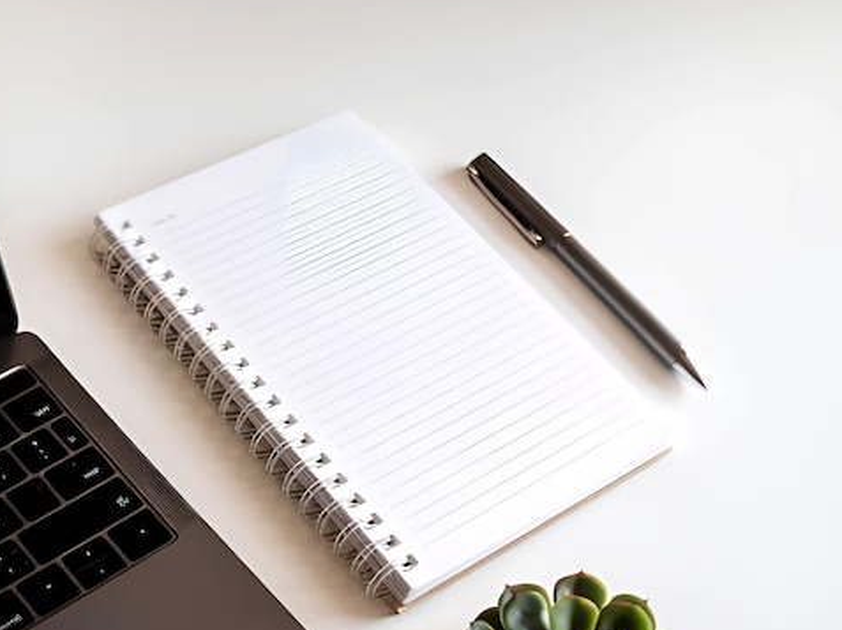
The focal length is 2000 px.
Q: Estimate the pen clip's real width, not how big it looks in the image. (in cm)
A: 0.4 centimeters
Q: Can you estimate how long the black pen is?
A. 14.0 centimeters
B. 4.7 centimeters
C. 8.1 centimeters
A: A.
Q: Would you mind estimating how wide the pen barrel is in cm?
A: 1.1 centimeters
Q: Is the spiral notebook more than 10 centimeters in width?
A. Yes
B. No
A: A.
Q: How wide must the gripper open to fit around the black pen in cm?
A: 1.1 centimeters
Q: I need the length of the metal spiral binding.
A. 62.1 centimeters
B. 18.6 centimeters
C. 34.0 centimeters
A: B.
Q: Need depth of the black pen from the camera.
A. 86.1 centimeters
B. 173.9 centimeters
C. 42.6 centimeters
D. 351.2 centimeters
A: A.
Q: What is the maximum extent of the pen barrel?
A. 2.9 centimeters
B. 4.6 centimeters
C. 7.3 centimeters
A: C.
